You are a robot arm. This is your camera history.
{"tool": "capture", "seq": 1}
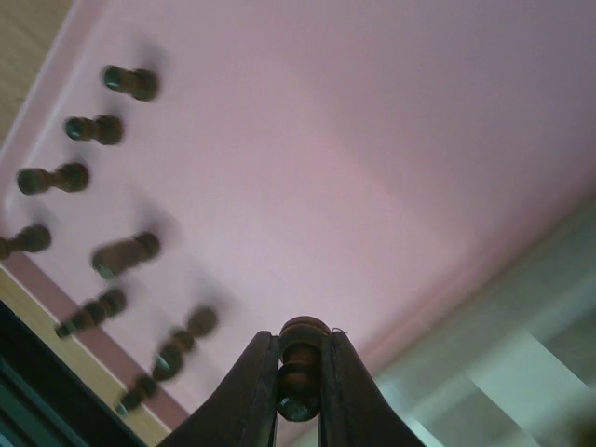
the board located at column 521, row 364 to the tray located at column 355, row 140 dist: 4.5 inches
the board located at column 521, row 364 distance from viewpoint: 5.7 inches
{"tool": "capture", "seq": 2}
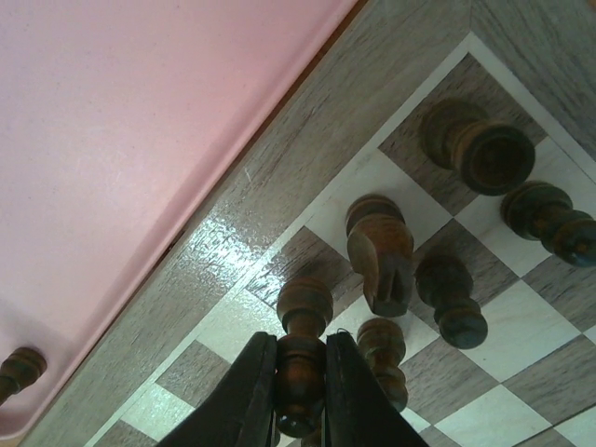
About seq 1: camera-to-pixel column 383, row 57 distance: 6.1 inches
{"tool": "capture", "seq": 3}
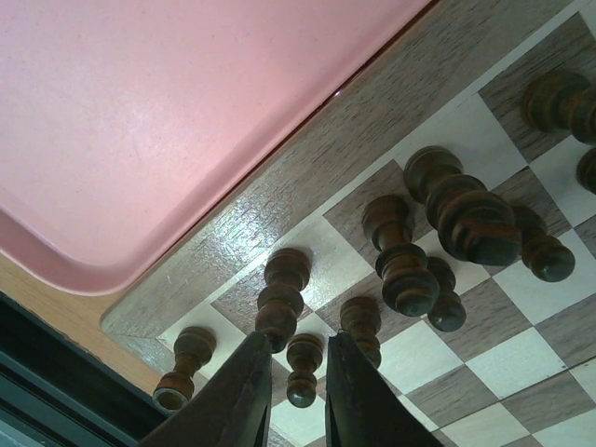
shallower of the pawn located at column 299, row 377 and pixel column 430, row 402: the pawn located at column 299, row 377
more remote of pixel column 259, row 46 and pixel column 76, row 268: pixel column 76, row 268
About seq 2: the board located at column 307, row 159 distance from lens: 4.0 inches
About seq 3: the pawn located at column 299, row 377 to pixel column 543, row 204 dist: 4.1 inches
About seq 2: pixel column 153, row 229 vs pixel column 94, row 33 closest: pixel column 94, row 33
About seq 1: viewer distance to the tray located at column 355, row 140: 6.4 inches
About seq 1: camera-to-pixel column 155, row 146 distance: 7.4 inches
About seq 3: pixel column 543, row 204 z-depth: 4.8 inches
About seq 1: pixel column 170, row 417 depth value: 8.4 inches
